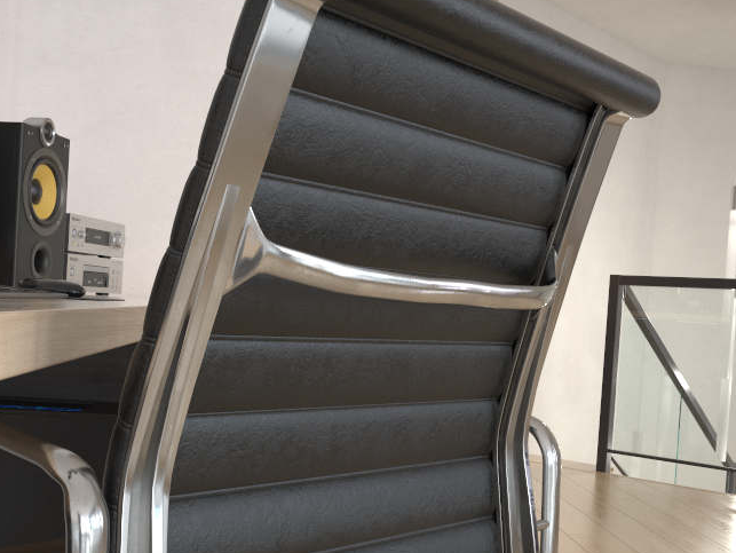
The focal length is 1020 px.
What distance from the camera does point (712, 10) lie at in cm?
632

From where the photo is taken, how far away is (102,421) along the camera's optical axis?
1.93 meters

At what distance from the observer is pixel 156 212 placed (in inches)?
110

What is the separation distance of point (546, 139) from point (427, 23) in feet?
0.82

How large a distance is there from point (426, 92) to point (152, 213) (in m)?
2.13

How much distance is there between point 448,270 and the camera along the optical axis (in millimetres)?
861

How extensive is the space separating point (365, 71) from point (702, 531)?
3.48 metres

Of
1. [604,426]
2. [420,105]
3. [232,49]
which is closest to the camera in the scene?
[232,49]

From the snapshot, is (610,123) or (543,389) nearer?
(610,123)

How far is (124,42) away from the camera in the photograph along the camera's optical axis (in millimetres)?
2800

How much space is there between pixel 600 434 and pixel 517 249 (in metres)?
4.39

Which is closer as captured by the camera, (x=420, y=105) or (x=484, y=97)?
(x=420, y=105)

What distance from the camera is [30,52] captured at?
2780mm

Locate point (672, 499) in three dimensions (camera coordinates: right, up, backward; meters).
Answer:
(1.34, -0.98, -4.41)

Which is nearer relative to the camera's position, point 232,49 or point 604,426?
point 232,49

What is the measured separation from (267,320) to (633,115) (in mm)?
413

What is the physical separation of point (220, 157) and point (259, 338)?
15cm

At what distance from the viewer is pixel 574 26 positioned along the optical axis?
260 inches

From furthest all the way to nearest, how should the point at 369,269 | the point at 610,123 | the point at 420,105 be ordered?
the point at 610,123
the point at 420,105
the point at 369,269

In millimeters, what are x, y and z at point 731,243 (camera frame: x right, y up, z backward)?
(2091, 189, -5845)

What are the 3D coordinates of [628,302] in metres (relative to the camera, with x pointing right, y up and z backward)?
(1.31, -0.13, -5.09)

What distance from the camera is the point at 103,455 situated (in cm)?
193

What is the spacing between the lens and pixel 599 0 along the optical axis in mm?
6261
